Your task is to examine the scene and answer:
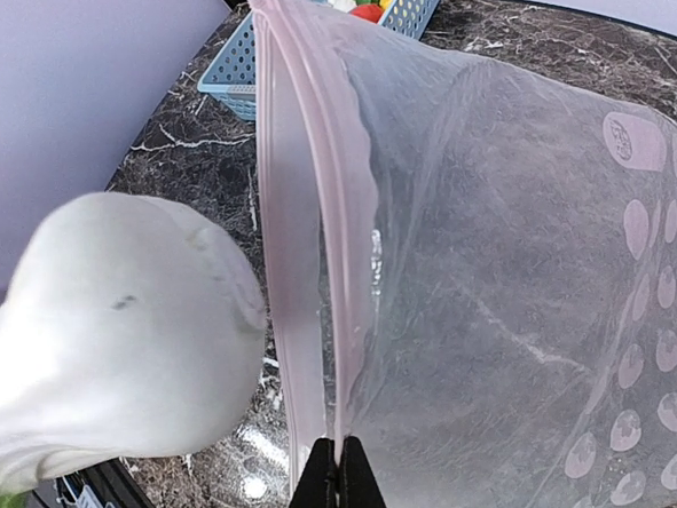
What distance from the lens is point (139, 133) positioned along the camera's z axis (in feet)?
1.950

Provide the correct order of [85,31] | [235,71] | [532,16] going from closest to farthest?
[532,16]
[235,71]
[85,31]

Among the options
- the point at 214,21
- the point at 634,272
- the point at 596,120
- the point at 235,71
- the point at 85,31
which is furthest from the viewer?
the point at 214,21

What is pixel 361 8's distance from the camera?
361 millimetres

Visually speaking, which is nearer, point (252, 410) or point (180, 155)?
point (252, 410)

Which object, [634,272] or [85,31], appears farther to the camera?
[85,31]

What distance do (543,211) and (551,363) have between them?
0.122m

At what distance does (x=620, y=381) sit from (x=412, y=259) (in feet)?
0.625

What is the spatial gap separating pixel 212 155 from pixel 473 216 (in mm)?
335

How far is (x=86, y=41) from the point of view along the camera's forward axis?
0.492 meters

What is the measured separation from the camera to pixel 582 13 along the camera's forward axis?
1.090 ft

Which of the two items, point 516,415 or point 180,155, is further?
point 180,155

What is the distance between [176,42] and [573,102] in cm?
66.5

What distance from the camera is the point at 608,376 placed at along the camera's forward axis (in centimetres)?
22.6

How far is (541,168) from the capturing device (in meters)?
0.301

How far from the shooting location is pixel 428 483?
9.66 inches

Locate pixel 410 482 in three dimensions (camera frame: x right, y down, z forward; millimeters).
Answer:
(53, 167, 250)

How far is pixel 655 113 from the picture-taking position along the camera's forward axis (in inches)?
10.34

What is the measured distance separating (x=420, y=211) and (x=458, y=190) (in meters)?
0.038

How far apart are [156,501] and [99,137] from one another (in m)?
0.571

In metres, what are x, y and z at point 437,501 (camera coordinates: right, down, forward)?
(0.071, 0.179, 0.238)

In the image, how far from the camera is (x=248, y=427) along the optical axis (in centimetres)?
32.3

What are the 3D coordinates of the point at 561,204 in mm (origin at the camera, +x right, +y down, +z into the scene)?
(183, -41, 285)
